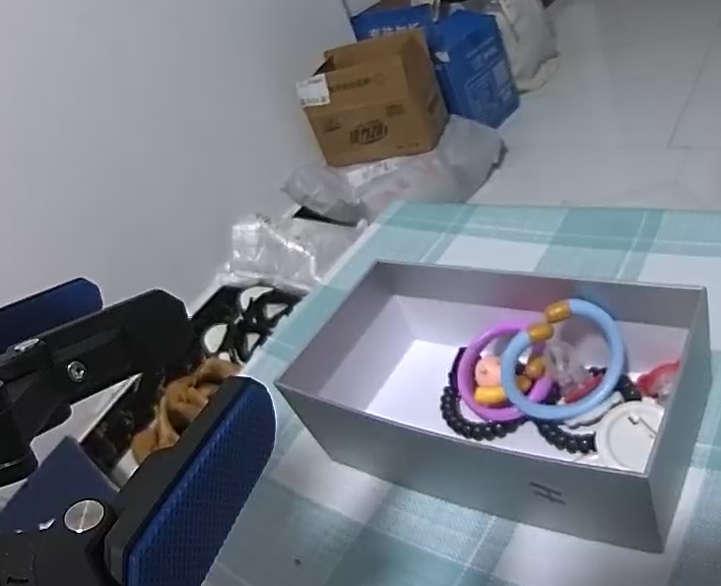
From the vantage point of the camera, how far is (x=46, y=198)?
0.989 metres

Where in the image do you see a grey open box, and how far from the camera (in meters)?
(359,420), 0.260 meters

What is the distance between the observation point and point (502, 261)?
1.312ft

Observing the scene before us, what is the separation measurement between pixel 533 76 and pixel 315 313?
1.443 metres

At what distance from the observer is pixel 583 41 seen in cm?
177.4

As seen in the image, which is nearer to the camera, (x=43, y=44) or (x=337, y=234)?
(x=43, y=44)

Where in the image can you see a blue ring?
(565, 365)

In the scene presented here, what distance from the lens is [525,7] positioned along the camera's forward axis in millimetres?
1491

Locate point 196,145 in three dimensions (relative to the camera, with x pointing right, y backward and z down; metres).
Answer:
(-0.347, -1.195, -0.286)

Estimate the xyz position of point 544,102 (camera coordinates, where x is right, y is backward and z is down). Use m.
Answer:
(0.486, -1.525, -0.512)

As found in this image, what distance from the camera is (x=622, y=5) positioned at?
193.9 centimetres

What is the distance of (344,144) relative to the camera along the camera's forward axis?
130.3 cm

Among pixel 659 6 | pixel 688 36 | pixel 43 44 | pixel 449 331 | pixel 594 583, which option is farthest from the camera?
pixel 659 6

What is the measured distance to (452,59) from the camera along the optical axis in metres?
1.324

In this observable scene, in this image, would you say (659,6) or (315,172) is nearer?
(315,172)

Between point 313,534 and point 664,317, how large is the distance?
0.658 feet

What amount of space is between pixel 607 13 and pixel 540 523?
217.4 cm

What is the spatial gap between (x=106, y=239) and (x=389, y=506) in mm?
961

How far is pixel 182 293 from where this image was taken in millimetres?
1227

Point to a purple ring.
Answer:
[470,359]
